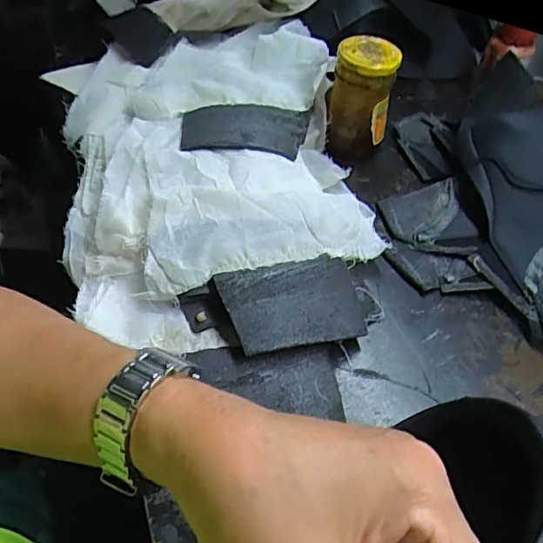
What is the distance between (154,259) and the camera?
0.359 metres

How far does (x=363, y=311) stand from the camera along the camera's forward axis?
390 mm

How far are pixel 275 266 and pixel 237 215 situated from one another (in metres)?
0.051

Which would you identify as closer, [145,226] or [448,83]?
[145,226]

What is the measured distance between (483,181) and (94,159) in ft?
1.147

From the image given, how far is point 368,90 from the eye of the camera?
1.480 ft

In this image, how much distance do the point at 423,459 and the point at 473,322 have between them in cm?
26.2

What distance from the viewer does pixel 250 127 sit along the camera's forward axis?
1.421ft

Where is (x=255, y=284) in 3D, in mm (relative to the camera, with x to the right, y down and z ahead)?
(-11, 9, 341)

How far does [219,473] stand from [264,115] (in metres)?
0.356

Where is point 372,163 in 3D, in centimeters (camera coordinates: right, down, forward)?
(10.4, -11.2, 51.4)

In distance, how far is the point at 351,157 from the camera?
20.06 inches

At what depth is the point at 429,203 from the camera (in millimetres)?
460

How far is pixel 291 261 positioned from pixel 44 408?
0.200m

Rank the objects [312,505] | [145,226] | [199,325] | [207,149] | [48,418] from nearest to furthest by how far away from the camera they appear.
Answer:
[312,505] → [48,418] → [199,325] → [145,226] → [207,149]

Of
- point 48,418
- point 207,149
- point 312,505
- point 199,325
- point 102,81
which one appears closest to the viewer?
point 312,505

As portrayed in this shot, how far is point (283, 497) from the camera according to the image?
0.151m

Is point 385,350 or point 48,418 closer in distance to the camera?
point 48,418

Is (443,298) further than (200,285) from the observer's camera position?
Yes

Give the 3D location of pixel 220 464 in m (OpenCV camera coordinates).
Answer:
(-0.016, 0.061, 0.158)

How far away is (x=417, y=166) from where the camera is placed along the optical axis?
506mm

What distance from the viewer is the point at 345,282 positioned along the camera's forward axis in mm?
376

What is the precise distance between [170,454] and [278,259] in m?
0.207
